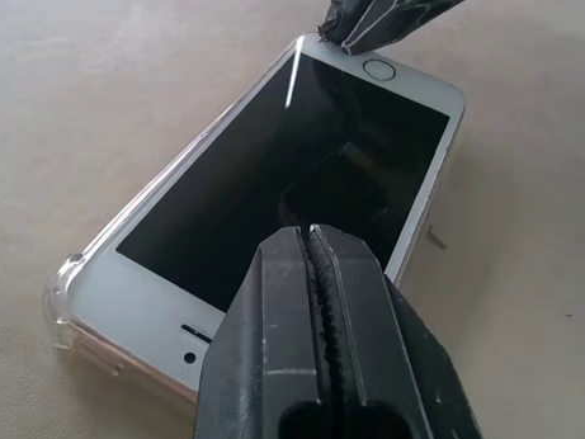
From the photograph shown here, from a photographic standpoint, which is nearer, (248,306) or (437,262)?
(248,306)

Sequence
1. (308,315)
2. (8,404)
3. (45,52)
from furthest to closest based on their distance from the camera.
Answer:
(45,52), (8,404), (308,315)

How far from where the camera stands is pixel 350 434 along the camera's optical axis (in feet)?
0.191

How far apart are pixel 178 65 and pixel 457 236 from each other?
0.348ft

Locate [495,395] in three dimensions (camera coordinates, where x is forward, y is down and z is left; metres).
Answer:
(0.112, 0.039, -0.044)

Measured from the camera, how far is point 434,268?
0.133 metres

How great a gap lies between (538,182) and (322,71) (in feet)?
0.259

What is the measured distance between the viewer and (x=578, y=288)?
138 mm

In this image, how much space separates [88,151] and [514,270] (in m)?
0.121

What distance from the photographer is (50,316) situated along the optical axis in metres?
0.103

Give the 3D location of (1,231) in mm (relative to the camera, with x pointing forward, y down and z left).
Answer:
(112, 3, 68)

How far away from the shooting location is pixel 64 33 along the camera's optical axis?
0.168m

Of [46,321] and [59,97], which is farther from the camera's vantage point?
[59,97]

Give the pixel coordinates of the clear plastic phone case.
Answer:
(61, 301)

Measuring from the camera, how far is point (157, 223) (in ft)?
0.365

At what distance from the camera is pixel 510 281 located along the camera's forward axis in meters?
0.135

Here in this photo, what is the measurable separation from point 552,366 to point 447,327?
0.026 m

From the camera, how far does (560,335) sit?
0.415ft
